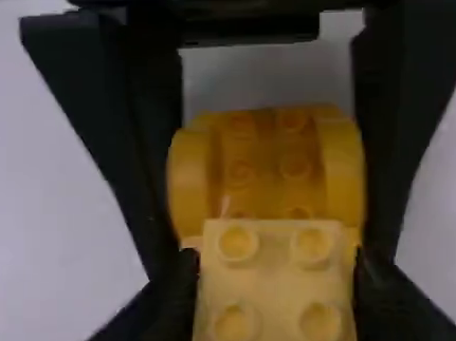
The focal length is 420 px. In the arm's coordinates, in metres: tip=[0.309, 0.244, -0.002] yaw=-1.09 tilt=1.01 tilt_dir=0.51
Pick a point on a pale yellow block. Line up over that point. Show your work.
Pale yellow block: pixel (274, 282)
Spot straight below the gripper: (281, 269)
Gap right in the image ≈ -0.001 m
Gap up in the image ≈ -0.004 m
Image right, in the arm's axes = (cos(yaw), sin(yaw)) = (cos(-1.09), sin(-1.09)) = (0.462, -0.887)
Image up, in the arm's axes = (-sin(yaw), cos(yaw)) = (0.887, 0.462)
Move = gap right · image right + gap up · image up = -0.001 · (0.462, -0.887) + (-0.004) · (0.887, 0.462) = (-0.004, -0.001) m
New position = tip + move = (0.309, 0.244) + (-0.004, -0.001) = (0.305, 0.243) m
Length of the move = √((-0.004)² + (-0.001)²) = 0.004 m
Lined up before moving (within 0.02 m)? 0.004 < 0.02, so yes
